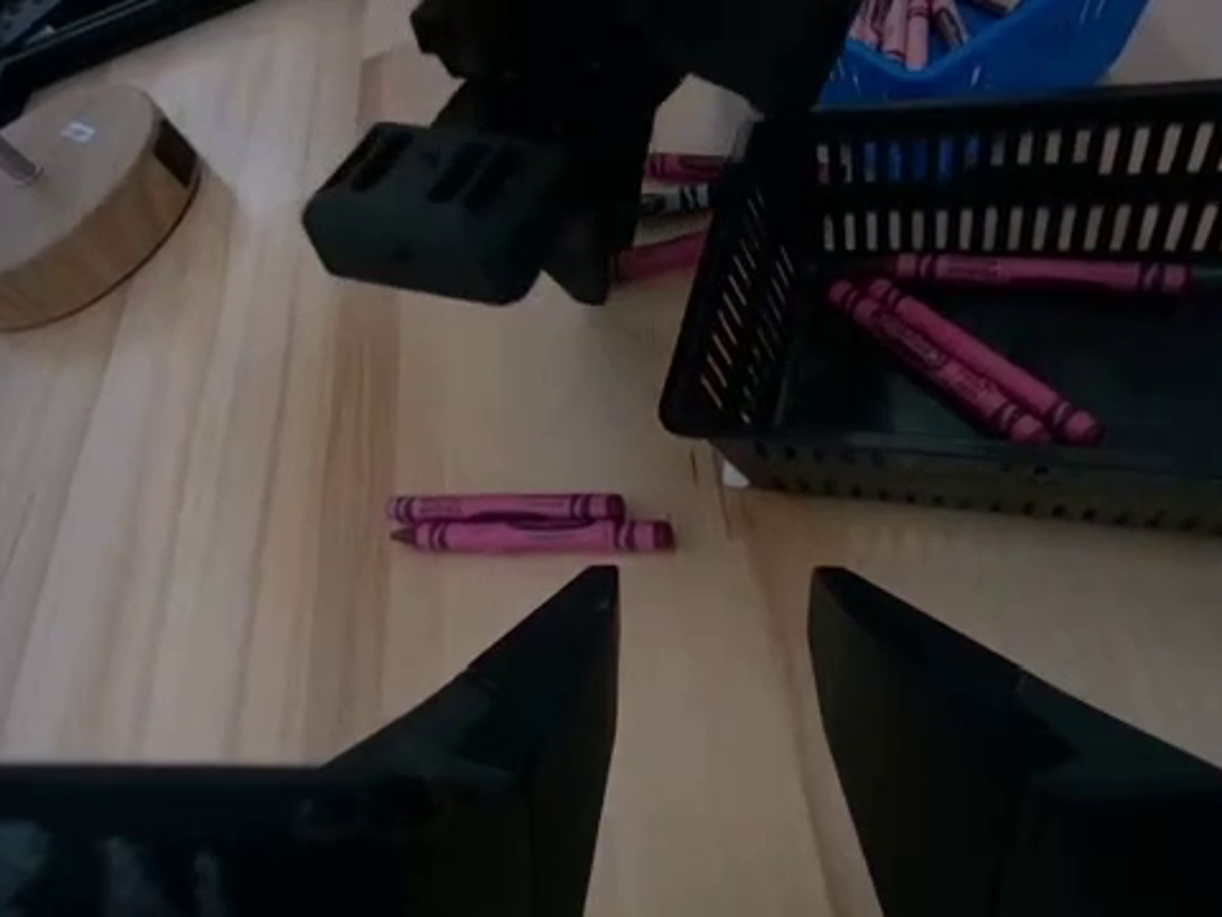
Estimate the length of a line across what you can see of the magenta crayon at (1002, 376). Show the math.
Actual span: about 8.1 cm
Opposite edges: (868, 285), (1095, 440)
Apparent span = sqrt((1095 - 868)^2 + (440 - 285)^2) = 275 px
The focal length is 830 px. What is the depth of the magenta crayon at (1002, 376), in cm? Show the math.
Depth = focal length * actual span / apparent span = 830 * 8.1 / 275 = 24.4 cm
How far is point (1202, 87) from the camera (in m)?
0.204
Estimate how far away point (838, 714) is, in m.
0.093
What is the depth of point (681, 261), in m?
0.294
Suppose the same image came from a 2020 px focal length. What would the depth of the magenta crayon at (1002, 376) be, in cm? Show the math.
Depth = focal length * actual span / apparent span = 2020 * 8.1 / 275 = 59.5 cm
